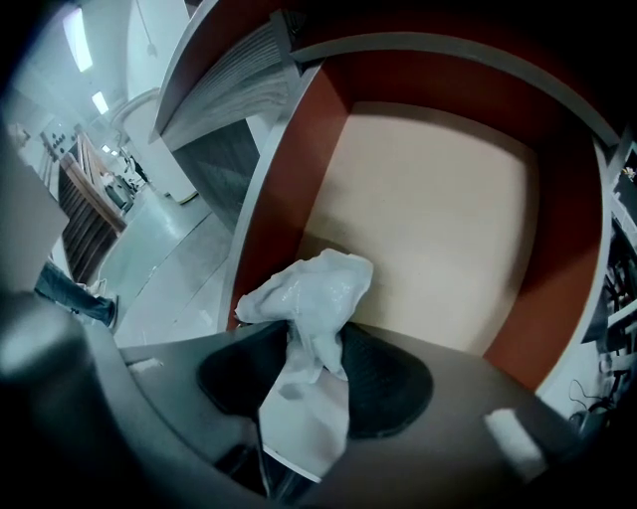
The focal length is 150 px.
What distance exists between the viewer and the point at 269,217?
89 millimetres

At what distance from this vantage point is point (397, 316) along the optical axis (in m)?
0.089

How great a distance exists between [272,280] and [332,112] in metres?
0.131

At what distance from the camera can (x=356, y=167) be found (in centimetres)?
10.1

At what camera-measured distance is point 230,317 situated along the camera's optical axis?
0.091 meters

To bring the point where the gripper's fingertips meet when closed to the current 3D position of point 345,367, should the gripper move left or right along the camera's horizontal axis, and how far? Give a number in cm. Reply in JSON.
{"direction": "right", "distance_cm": 2.6}

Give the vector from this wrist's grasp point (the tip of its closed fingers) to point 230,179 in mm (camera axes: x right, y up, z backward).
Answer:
(-383, 372, -485)

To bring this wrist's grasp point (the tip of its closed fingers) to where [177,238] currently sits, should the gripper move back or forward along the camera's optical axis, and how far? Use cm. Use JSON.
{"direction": "forward", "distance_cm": 49.7}

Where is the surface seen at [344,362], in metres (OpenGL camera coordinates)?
(0.019, -0.075, -0.085)

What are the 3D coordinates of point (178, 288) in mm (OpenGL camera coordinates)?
(-725, -206, -614)

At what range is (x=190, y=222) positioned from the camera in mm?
659

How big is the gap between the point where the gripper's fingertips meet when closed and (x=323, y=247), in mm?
57

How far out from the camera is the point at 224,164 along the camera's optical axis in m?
0.538

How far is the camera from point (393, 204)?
0.091 metres

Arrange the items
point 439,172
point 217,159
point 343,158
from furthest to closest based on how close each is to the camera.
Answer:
1. point 217,159
2. point 343,158
3. point 439,172

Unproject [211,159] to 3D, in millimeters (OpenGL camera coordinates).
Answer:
(-427, 367, -483)

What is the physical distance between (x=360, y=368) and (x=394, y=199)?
10.4 cm

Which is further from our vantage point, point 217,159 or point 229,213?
point 229,213

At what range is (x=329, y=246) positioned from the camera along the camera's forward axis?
109 mm

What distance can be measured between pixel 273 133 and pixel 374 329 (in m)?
0.143

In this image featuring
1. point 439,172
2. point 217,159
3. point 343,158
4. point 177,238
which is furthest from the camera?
point 177,238

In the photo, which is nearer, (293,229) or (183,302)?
(293,229)

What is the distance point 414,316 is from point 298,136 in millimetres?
137

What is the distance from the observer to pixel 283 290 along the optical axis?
3.76 inches

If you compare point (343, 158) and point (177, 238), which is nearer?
point (343, 158)

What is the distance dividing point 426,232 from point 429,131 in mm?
75

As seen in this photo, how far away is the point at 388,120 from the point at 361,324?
0.515 feet
